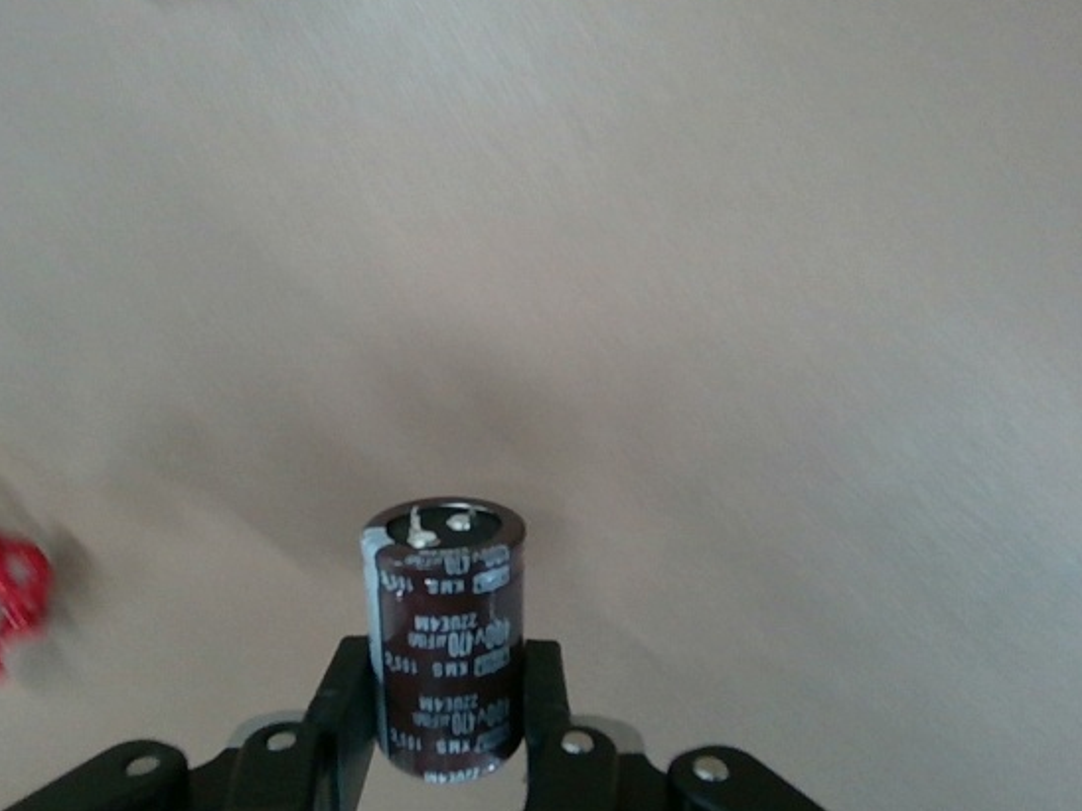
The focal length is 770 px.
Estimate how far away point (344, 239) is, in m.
0.179
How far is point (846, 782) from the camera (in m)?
0.196
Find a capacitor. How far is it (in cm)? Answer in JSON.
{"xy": [443, 559], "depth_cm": 13.0}
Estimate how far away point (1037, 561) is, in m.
0.175
